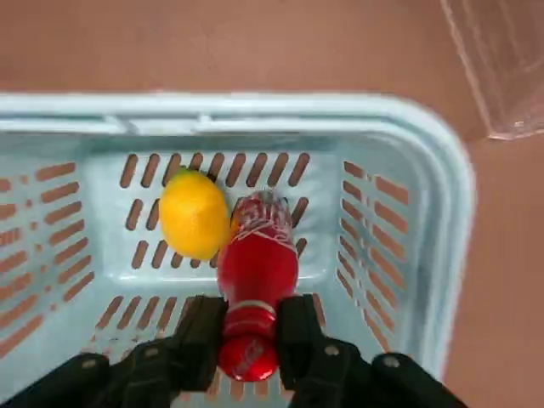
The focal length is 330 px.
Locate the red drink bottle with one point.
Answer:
(255, 263)

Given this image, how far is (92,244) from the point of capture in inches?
13.49

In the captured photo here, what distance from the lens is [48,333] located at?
0.903 feet

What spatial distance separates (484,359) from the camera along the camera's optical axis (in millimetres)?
423

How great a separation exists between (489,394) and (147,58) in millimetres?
584

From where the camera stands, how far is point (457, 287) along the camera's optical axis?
0.186 metres

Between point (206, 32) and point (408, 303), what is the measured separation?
28.5 centimetres

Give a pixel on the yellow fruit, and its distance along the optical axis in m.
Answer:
(193, 212), 0.294 m

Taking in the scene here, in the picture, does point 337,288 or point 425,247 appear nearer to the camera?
point 425,247

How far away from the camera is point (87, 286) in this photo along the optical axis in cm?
33.5

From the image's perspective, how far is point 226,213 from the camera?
31.7 centimetres

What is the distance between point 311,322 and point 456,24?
0.326 metres

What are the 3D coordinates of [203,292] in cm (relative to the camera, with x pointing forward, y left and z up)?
(36.1, 7.8, -9.4)

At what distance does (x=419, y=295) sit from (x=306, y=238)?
0.569 feet

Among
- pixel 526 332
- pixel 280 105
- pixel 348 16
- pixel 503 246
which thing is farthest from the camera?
pixel 526 332

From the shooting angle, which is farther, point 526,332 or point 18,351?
point 526,332

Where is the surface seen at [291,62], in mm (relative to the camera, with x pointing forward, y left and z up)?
(313, -17, 139)

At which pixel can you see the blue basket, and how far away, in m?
(255, 106), 0.153 m

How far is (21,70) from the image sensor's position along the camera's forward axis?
12.11 inches

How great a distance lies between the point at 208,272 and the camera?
0.372 meters
